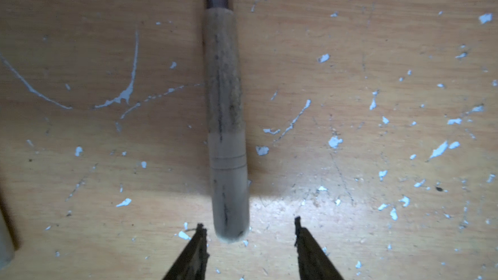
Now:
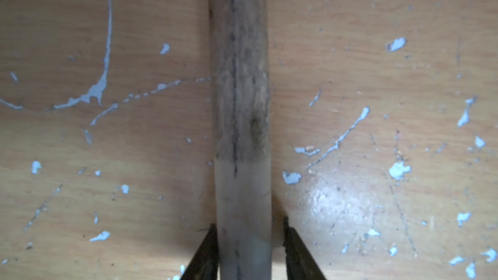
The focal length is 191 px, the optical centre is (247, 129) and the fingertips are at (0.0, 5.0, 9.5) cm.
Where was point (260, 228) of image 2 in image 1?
[239, 177]
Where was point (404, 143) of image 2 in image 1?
[336, 123]
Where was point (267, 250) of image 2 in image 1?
[245, 193]
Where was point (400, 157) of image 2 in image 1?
[334, 132]
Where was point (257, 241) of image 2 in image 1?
[237, 186]
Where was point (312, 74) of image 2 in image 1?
[271, 78]
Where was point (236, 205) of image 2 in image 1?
[222, 162]
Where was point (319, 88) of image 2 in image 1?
[276, 88]
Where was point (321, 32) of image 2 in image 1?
[275, 51]
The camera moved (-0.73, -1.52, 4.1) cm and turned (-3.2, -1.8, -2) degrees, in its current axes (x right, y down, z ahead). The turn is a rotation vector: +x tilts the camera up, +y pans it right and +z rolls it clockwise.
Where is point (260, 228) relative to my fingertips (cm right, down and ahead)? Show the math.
Match in image 1: (239, 177)
Lens distortion: small
With the camera's turn undone = (239, 177) rotated by (3.2, 1.8, 2) degrees = (244, 166)
Shift in y = 166 - 228 = -62 px
Pixels from centre = 166 - 129 = 37 px
Depth = (focal length · move down - pixels from centre · move ahead) / shift = (191 · (-1.52) - 37 · 4.1) / (-62) = (-290.32 - 151.7) / (-62) = -442.02 / (-62) = 7.1 cm
Right of the camera ≈ 0.5 cm
Down from the camera ≈ 3.5 cm
Offset = (right, down, depth) - fingertips = (0.5, 3.5, 7.1) - (0.0, 5.0, 9.5) = (0.5, -1.5, -2.4) cm
Between the fingers? no
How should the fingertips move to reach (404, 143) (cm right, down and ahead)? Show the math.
Match in image 1: (336, 123)
Lens distortion: small
With the camera's turn undone = (336, 123) rotated by (3.2, 1.8, 2) degrees = (344, 115)
Shift in x = 344 - 404 = -60 px
Pixels from centre = 344 - 247 = 97 px
Depth = (focal length · move right - pixels from centre · move ahead) / shift = (191 · (-0.73) - 97 · 4.1) / (-60) = (-139.43 - 397.7) / (-60) = -537.13 / (-60) = 9.0 cm
Right of the camera = (x - centre x) · depth / focal length = (404 - 247) · 9.0 / 191 = 7.4 cm
Down from the camera = (y - centre y) · depth / focal length = (143 - 129) · 9.0 / 191 = 0.7 cm
Offset = (right, down, depth) - fingertips = (7.4, 0.7, 9.0) - (0.0, 5.0, 9.5) = (7.4, -4.3, -0.5) cm
Between the fingers? no
